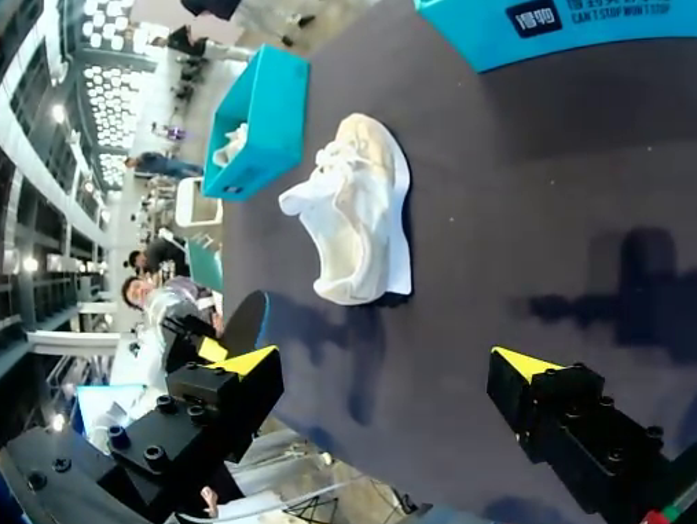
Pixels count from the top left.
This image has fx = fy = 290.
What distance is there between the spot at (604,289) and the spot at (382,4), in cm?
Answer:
65.0
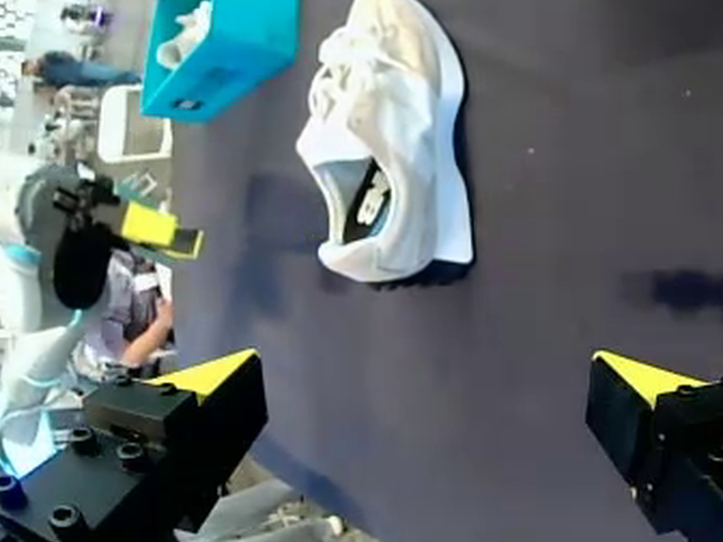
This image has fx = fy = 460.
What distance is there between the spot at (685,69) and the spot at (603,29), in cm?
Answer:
7.3
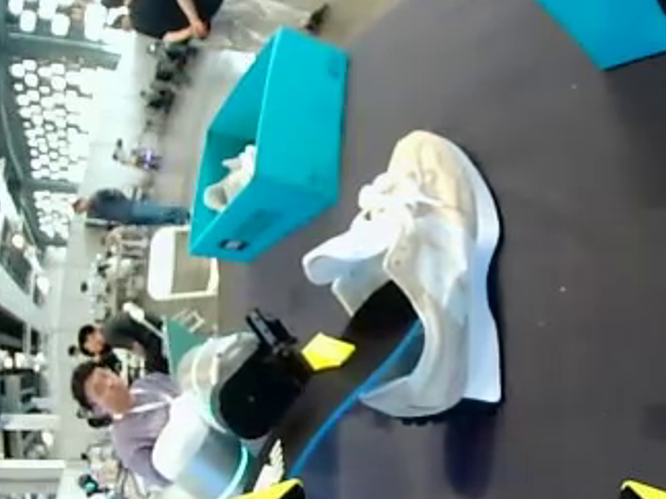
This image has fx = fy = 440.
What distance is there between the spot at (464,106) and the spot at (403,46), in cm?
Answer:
20.4
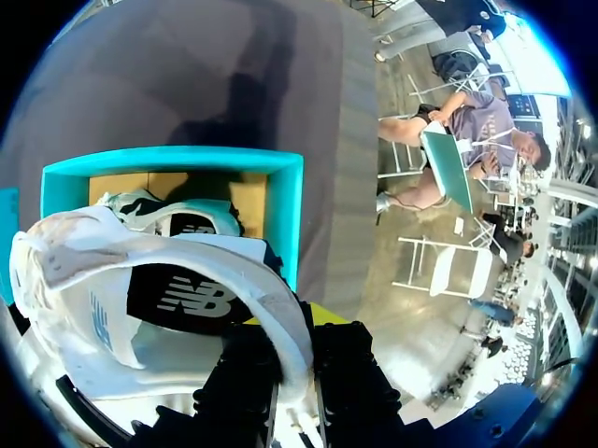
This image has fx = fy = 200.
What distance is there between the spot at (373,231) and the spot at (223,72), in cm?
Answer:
46.0
